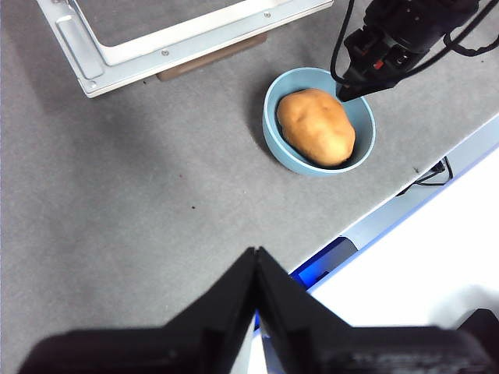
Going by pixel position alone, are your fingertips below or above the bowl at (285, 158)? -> The fingertips appear below the bowl at (285, 158) in the image.
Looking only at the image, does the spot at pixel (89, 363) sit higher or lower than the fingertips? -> In the image, the spot at pixel (89, 363) appears lower than the fingertips.
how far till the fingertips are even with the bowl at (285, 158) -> The bowl at (285, 158): 252 mm.
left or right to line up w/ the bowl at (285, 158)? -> Right, as far as I can tell.
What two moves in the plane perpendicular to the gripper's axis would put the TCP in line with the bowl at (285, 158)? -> It's 31 mm right and 30 mm down.
